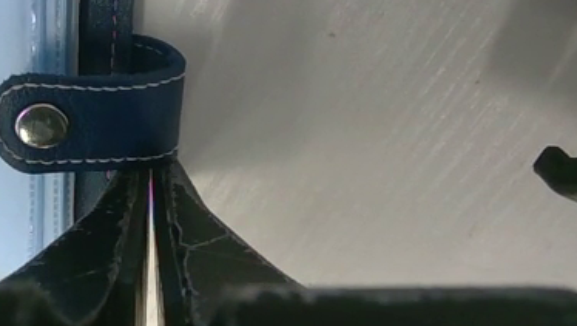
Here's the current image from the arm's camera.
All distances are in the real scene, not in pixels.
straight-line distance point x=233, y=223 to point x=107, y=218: 6.2 cm.
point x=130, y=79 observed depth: 12.0 cm.
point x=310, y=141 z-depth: 15.2 cm.
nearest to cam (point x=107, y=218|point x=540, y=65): Point x=107, y=218.
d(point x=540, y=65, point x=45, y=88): 10.0 cm.
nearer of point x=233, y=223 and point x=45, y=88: Point x=45, y=88.
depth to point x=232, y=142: 15.0 cm.
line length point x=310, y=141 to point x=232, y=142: 1.7 cm.
